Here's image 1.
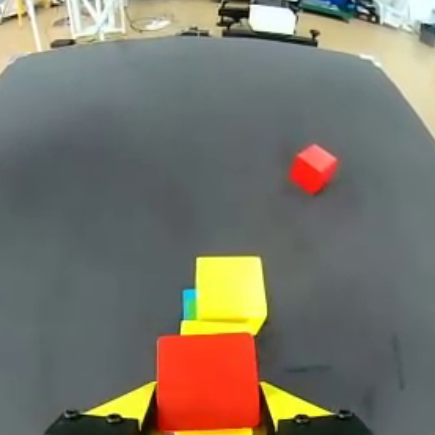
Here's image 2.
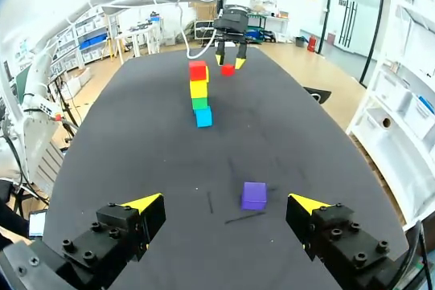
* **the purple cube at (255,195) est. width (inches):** 1.3
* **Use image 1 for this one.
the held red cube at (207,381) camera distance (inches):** 4.0
